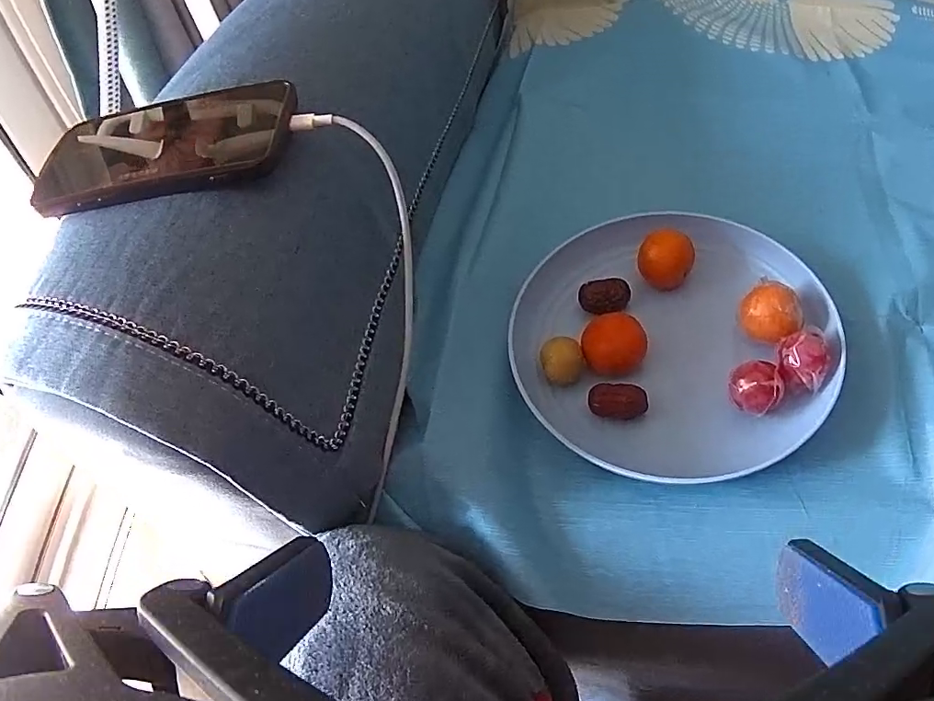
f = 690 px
**With the gripper camera view in mind, would the plate at pixel (693, 434) be narrower than 40 centimeters?**
Yes

**in the photo, does the small yellow fruit at pixel (560, 356) have to go down or up to get to the phone at pixel (182, 144)?**
Up

**The small yellow fruit at pixel (560, 356) is the destination. Which way should the phone at pixel (182, 144) be pushed: left or right?**
Right

**What horizontal direction, left or right, takes the phone at pixel (182, 144) to the plate at pixel (693, 434) in this picture?**
Right

**To head to the phone at pixel (182, 144), should the plate at pixel (693, 434) move down or up in the image?**
Up

